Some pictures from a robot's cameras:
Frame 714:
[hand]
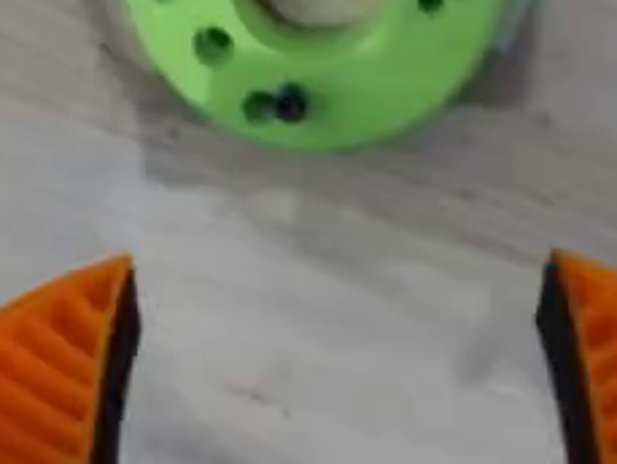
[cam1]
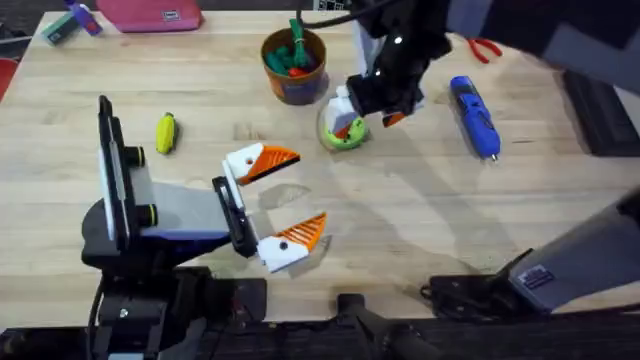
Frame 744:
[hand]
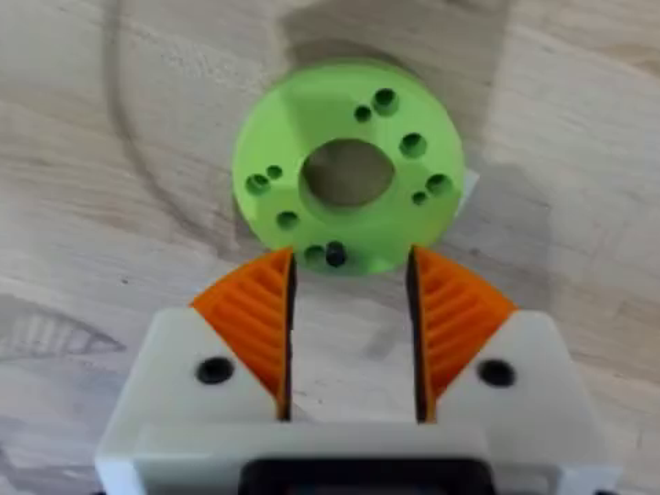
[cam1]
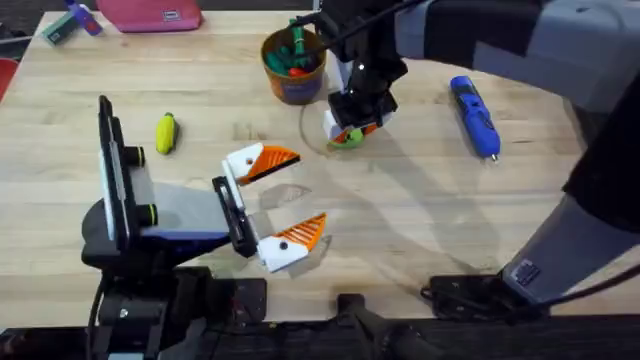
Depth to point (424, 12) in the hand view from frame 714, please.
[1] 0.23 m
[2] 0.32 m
[1]
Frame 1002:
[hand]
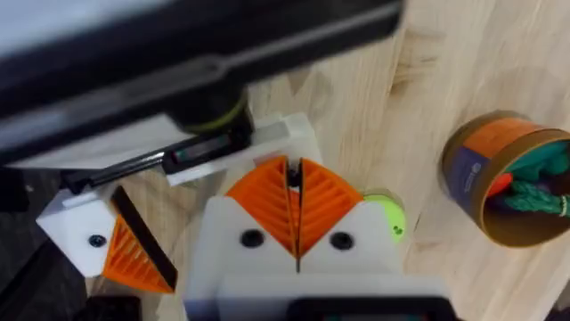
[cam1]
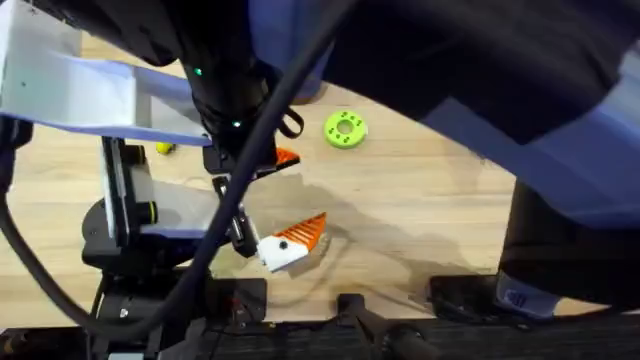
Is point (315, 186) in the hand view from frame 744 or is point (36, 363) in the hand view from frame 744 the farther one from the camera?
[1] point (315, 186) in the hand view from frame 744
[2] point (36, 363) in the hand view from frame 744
[2]
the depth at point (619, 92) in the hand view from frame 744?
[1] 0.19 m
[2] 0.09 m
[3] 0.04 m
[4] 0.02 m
[1]
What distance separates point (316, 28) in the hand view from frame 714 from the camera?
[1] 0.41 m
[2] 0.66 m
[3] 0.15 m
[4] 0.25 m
[4]
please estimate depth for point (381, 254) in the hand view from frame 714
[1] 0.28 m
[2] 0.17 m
[1]
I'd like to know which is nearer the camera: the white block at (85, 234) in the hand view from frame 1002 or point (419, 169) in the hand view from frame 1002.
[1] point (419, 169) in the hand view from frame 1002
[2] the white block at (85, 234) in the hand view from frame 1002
[2]
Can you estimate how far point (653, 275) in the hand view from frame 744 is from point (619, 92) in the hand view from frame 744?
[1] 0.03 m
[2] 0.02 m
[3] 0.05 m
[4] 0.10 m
[4]
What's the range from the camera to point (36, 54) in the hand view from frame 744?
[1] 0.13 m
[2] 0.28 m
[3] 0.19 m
[3]
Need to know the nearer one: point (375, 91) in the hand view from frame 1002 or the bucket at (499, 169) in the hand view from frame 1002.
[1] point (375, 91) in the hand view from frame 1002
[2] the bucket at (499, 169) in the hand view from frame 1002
[2]
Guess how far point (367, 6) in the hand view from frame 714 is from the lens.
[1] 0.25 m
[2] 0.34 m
[1]
